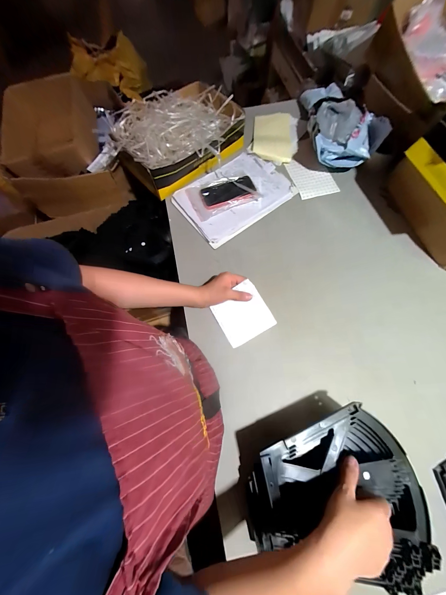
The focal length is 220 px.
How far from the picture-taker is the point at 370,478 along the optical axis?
14.56 inches

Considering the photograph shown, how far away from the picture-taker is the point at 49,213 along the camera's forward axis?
2.667 feet

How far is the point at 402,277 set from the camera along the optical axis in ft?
1.957

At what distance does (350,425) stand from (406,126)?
740mm

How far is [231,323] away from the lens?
0.531 metres

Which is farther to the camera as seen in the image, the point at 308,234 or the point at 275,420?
the point at 308,234

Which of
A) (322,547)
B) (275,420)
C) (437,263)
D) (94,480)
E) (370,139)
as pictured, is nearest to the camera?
(94,480)

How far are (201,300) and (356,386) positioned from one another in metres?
0.396

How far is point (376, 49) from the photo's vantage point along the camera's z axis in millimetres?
609

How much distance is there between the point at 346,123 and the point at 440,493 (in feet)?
2.837

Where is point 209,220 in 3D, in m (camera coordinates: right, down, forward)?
(-0.039, -0.217, 0.635)

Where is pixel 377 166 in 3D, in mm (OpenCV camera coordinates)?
(468, -397, 678)

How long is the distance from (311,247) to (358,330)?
263 mm

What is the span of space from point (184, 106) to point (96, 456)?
887 mm

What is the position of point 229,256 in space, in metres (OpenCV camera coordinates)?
(0.017, -0.113, 0.612)

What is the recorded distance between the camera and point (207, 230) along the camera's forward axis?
2.045 ft

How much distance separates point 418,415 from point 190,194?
2.549ft

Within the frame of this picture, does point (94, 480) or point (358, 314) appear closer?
point (94, 480)

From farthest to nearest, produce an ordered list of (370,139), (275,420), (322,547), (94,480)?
(370,139) → (275,420) → (322,547) → (94,480)

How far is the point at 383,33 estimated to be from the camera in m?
0.574

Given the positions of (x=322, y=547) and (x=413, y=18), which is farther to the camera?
(x=413, y=18)

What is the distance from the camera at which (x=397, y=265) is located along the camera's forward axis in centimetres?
60.7

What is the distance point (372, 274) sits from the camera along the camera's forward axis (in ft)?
2.041
